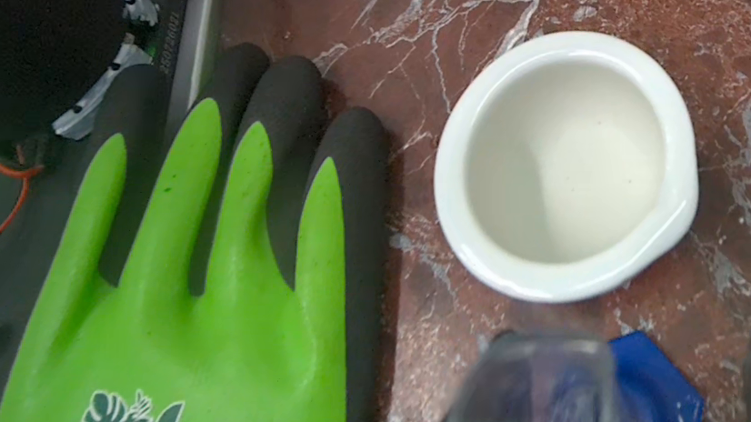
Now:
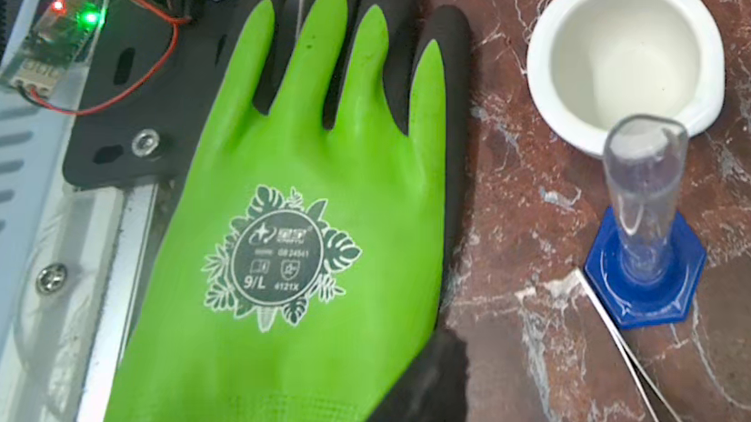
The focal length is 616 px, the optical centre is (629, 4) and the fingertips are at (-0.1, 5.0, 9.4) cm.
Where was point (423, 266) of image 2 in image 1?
out of view
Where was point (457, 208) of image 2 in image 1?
[369, 383]
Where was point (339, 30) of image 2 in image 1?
[209, 162]
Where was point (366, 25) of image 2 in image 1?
[244, 151]
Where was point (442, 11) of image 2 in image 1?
[347, 116]
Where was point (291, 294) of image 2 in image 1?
out of view
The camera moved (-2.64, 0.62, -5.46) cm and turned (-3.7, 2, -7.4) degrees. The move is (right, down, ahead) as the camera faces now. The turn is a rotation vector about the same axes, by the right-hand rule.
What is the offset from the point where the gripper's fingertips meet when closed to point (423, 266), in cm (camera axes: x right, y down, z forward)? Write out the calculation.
Same point in image 1: out of view, so can't triangulate
Depth ~ 21.3 cm
Right of the camera ~ -7.1 cm
Down from the camera ~ 8.5 cm
Offset = (right, down, depth) - fingertips = (-7.1, 8.5, 21.3) - (-0.1, 5.0, 9.4) = (-7.0, 3.5, 11.9) cm
Is that point where the fingertips would close? no
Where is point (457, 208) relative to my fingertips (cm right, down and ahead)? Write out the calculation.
Same point in image 1: (369, 383)
Lens distortion: small
With the camera's turn undone = (369, 383) rotated by (3.7, -2, 7.4) degrees = (309, 299)
Shift in x = 309 - 457 = -148 px
Pixels from centre = 309 - 629 = -320 px
Depth = (focal length * move right - pixels from centre * move ahead) / shift = (616 * (-2.64) - (-320) * (-5.46)) / (-148) = (-1626.24 - 1747.2) / (-148) = -3373.44 / (-148) = 22.8 cm
Right of the camera ~ -6.3 cm
Down from the camera ~ 7.1 cm
Offset = (right, down, depth) - fingertips = (-6.3, 7.1, 22.8) - (-0.1, 5.0, 9.4) = (-6.2, 2.1, 13.4) cm
Is that point where the fingertips would close? no
